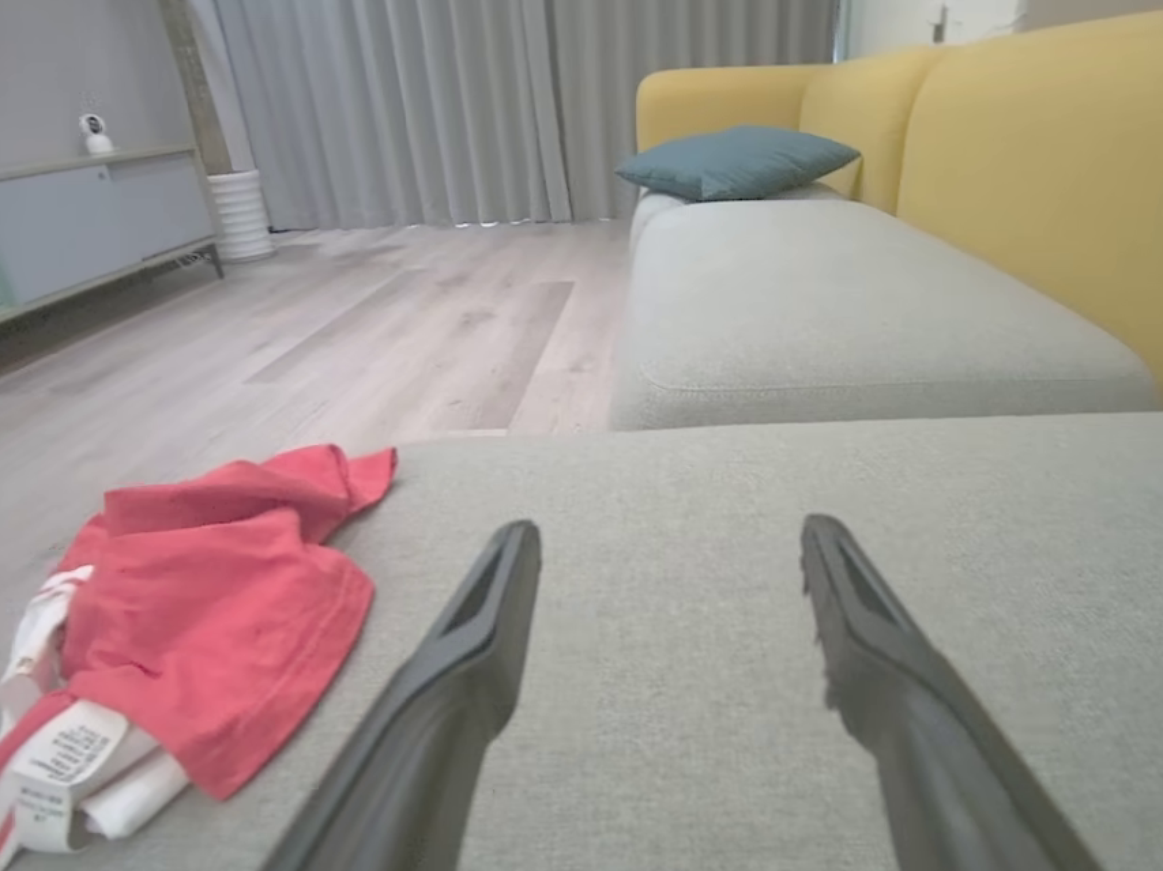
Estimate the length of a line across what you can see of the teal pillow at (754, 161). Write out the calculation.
Actual span ~ 64.3 cm
Edges: (619, 175), (857, 151)
Span in pixels = sqrt((857 - 619)**2 + (175 - 151)**2) = 239 px
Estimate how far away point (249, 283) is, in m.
2.593
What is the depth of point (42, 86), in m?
2.215
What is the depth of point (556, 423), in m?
1.397
